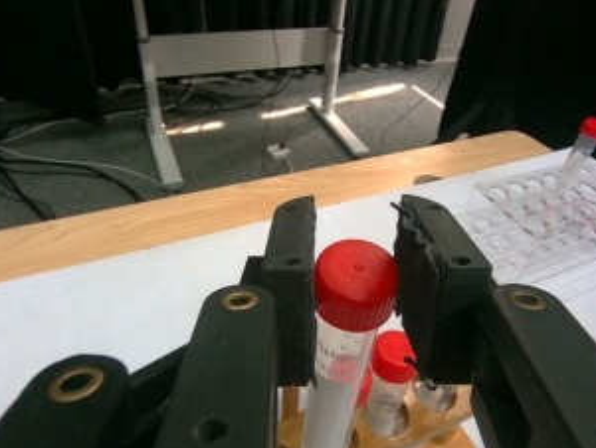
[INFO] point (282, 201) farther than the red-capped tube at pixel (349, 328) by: 0.4 metres.
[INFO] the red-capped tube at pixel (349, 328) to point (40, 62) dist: 1.8 metres.
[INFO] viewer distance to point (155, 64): 1.6 metres.
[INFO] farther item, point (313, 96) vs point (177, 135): Point (313, 96).
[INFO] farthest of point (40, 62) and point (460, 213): Point (40, 62).
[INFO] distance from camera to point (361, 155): 1.7 metres.
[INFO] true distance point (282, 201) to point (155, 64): 1.3 metres.
